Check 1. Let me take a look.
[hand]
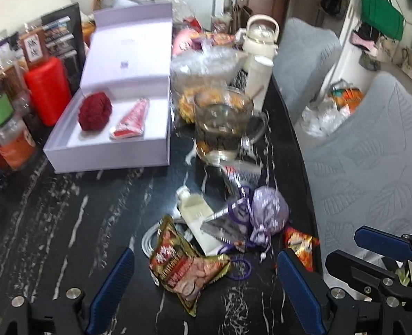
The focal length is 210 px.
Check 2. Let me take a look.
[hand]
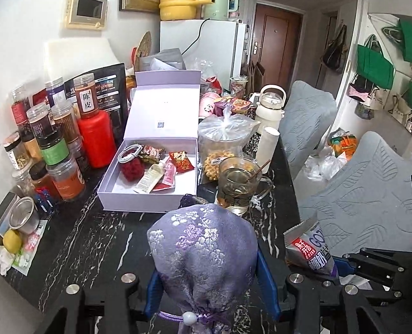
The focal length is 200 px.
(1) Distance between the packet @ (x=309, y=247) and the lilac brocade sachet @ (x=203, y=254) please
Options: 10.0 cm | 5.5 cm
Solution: 10.0 cm
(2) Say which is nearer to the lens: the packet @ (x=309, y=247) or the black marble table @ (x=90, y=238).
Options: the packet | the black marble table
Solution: the packet
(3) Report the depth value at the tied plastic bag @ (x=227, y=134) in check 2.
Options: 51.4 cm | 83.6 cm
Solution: 51.4 cm
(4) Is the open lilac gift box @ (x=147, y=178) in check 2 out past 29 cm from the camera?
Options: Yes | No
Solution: Yes
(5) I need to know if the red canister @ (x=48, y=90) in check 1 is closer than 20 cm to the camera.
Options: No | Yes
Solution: No
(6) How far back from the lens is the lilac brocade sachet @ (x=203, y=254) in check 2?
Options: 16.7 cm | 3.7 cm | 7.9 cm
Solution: 7.9 cm
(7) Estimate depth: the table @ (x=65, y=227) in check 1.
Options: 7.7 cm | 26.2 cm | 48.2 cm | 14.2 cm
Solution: 26.2 cm
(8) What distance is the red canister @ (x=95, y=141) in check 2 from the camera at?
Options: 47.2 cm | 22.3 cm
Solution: 47.2 cm
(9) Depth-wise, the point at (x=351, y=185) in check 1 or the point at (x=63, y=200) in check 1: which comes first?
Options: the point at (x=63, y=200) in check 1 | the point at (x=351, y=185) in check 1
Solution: the point at (x=63, y=200) in check 1
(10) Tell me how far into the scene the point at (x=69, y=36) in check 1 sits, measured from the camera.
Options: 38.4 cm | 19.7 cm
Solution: 38.4 cm
